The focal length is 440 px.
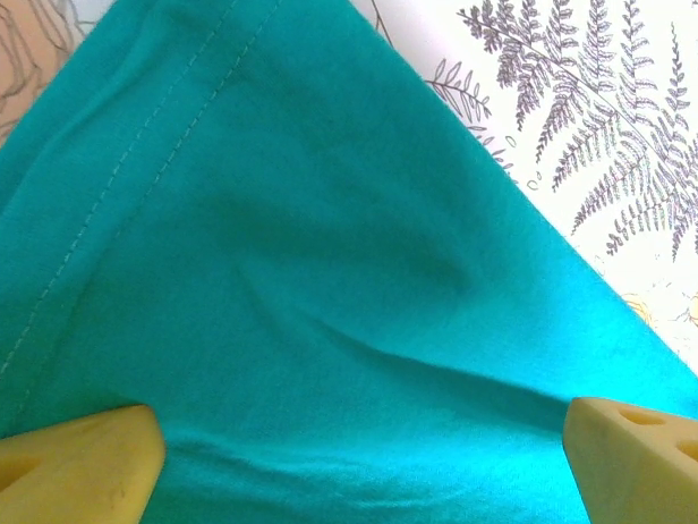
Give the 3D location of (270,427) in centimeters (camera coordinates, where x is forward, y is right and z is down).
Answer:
(10.6, -1.9, 4.0)

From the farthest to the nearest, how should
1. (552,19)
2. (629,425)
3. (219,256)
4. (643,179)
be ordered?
(643,179), (552,19), (219,256), (629,425)

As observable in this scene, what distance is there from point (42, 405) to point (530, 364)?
128 mm

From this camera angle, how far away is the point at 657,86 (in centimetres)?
17.4

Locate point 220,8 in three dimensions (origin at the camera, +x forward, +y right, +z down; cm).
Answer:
(9.3, -2.8, -5.4)

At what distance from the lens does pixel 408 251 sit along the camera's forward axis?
11.7cm

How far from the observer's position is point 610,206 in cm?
16.5

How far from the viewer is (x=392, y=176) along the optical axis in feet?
0.370

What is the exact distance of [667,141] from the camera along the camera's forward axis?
179 mm

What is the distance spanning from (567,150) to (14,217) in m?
0.158

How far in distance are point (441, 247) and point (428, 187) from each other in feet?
0.054

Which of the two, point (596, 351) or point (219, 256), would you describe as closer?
point (219, 256)

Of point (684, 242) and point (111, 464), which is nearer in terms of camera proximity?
point (111, 464)

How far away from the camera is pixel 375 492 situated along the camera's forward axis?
0.119 m

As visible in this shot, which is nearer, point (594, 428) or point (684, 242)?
point (594, 428)

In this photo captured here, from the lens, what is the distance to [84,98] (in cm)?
8.5

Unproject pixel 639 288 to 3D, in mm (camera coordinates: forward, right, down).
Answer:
(176, 117, 11)

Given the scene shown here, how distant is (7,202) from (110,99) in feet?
0.089

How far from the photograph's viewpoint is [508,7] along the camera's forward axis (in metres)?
0.136

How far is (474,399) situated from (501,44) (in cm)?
10.9

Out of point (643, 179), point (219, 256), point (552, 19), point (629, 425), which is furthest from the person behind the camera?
point (643, 179)

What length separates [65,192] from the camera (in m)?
0.083
